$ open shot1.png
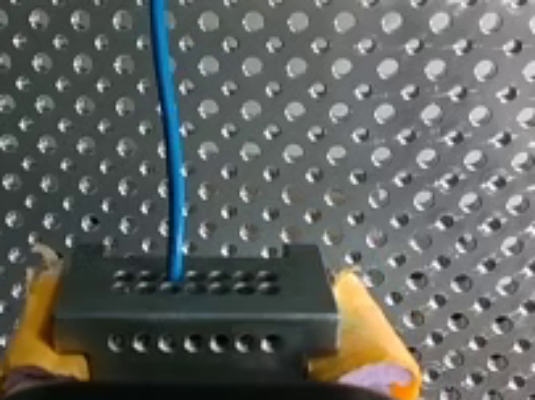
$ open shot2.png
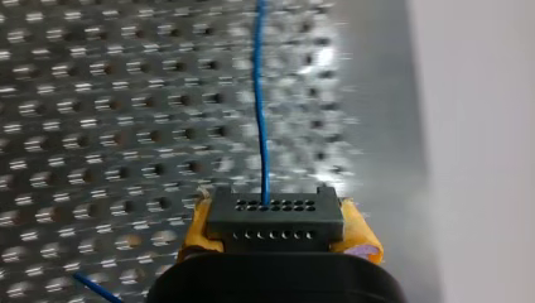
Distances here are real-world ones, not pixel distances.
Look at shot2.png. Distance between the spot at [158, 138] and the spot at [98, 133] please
0.033 meters.
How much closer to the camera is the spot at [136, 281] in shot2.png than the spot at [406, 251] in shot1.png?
0.165 meters.
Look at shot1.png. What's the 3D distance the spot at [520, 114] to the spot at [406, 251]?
0.079 meters.
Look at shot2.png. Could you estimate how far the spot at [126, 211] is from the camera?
0.219 meters.
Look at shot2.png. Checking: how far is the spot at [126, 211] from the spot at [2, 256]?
0.070 meters.
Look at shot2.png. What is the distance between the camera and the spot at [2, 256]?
0.209 meters.
